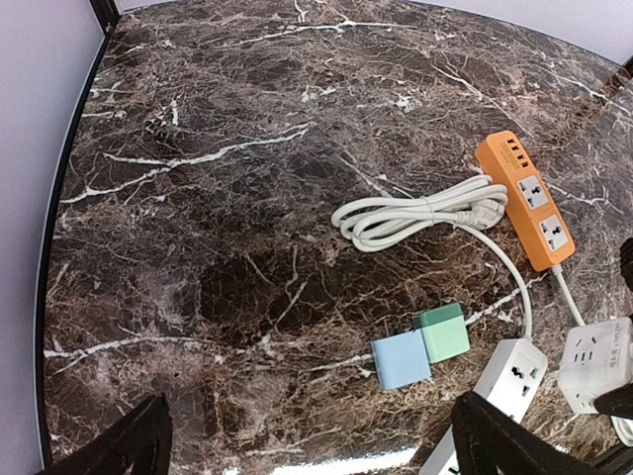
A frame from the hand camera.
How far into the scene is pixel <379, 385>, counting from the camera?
about 10.6 inches

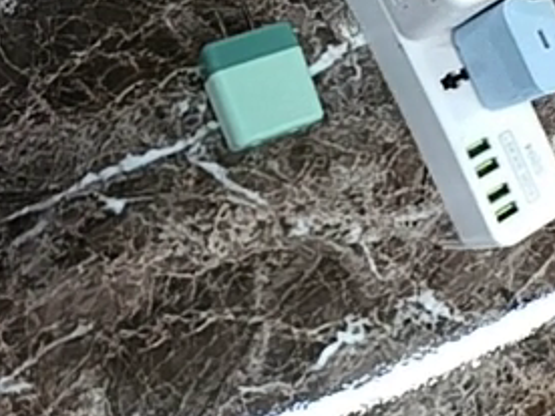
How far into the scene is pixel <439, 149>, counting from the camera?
about 12.0 inches

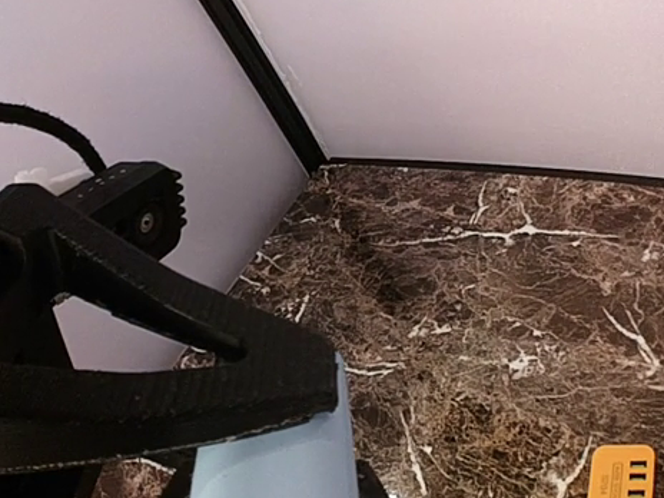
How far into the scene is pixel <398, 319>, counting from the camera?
about 20.1 inches

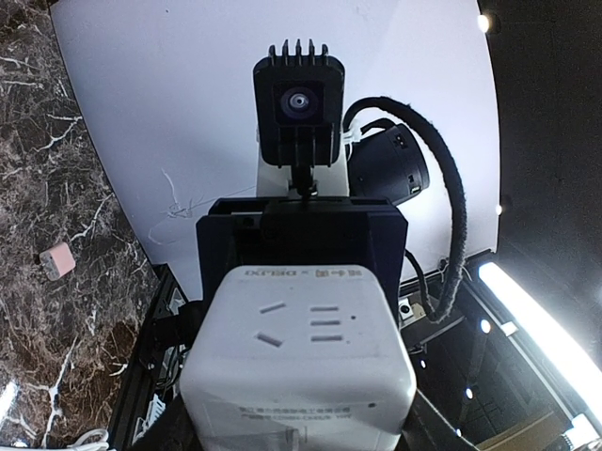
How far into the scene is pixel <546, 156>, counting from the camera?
about 80.7 inches

